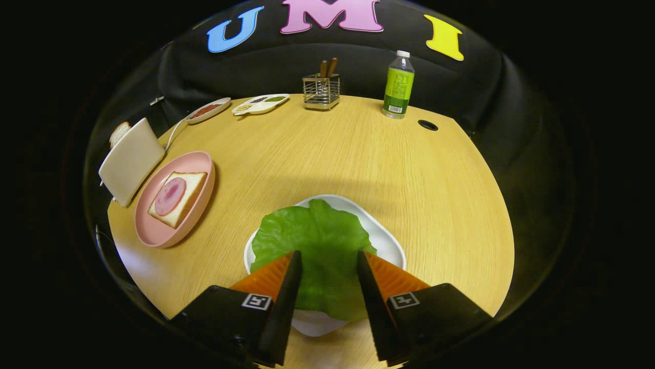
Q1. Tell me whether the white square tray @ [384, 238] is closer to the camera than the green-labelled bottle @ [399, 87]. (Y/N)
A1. Y.

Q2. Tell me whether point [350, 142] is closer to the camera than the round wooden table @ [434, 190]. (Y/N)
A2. N.

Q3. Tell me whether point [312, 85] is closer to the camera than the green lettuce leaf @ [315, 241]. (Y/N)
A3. N.

